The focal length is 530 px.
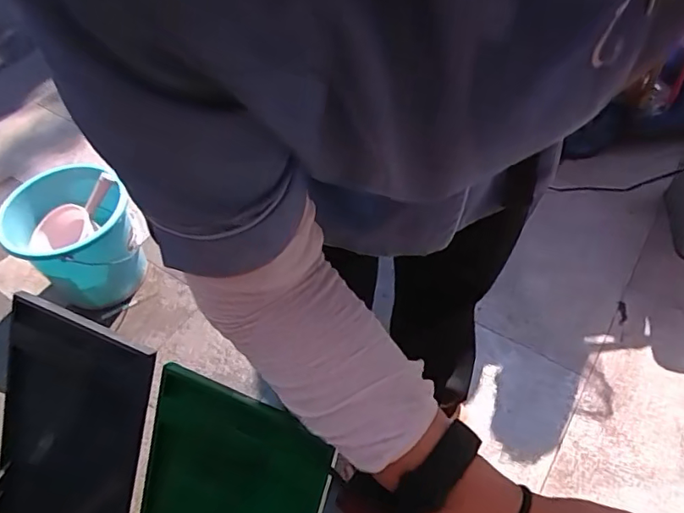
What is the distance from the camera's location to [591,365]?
1.21 meters

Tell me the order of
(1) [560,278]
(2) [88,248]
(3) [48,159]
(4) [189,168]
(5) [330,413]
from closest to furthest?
(4) [189,168], (5) [330,413], (2) [88,248], (1) [560,278], (3) [48,159]

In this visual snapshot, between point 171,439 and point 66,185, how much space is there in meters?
0.89

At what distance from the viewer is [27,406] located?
3.023 ft

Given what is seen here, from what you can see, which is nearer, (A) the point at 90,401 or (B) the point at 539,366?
(A) the point at 90,401

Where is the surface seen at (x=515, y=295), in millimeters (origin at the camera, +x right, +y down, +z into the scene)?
(405, 90, 1233)

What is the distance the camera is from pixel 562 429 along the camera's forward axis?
1.12 metres

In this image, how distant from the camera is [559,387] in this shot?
1.17 metres

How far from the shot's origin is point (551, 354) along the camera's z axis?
1.20m

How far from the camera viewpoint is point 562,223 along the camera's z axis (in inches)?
54.38

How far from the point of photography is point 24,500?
3.230 ft

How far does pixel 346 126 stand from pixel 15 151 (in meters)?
1.87

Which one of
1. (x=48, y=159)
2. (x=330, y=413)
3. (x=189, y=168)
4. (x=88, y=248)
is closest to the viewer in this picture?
(x=189, y=168)

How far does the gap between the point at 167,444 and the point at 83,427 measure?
378mm

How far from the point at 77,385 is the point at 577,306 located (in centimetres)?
111.5

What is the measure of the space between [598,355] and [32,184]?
141.1cm

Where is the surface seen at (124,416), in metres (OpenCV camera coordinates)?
(-0.470, 0.345, 1.131)

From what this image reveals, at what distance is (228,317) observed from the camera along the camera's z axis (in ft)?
1.07

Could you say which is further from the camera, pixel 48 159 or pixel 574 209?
pixel 48 159

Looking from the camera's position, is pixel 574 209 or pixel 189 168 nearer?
pixel 189 168

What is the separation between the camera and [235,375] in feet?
4.05

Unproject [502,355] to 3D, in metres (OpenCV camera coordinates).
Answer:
(0.372, 0.229, 1.229)

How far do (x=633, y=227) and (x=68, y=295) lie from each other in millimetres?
1529
